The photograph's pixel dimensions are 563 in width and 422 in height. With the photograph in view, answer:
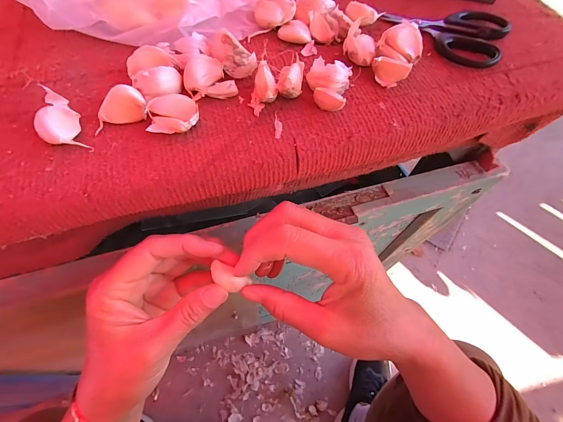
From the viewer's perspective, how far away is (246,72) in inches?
8.20

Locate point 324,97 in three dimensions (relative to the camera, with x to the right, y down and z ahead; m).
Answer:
(0.030, -0.081, 0.197)

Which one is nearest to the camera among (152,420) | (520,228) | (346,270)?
(346,270)

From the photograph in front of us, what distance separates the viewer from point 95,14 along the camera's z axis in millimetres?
212

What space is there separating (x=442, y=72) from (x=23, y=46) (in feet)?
1.119

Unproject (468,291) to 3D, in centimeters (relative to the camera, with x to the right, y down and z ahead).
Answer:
(59.6, 25.6, 88.6)

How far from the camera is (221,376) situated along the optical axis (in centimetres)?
75.0

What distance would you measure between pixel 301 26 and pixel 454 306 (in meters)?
0.945

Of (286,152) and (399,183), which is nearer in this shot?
(286,152)

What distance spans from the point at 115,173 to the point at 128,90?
0.057 meters

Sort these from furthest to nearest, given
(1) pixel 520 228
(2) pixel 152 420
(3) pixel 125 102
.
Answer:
(1) pixel 520 228 → (2) pixel 152 420 → (3) pixel 125 102

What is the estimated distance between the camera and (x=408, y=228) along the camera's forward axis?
43.4cm

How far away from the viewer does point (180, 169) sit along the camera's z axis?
17.9 cm

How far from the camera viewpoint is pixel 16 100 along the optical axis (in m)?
0.200

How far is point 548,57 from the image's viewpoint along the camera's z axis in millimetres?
237

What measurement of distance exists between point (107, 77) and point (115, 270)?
14.6 centimetres

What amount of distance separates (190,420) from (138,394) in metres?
0.670

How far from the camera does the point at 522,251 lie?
0.963m

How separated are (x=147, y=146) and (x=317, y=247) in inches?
5.02

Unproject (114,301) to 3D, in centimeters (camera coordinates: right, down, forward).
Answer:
(-11.0, 6.0, 18.4)

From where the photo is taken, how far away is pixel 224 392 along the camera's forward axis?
73.2 centimetres

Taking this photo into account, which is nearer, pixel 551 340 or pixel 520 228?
pixel 551 340

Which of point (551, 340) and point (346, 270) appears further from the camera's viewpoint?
point (551, 340)
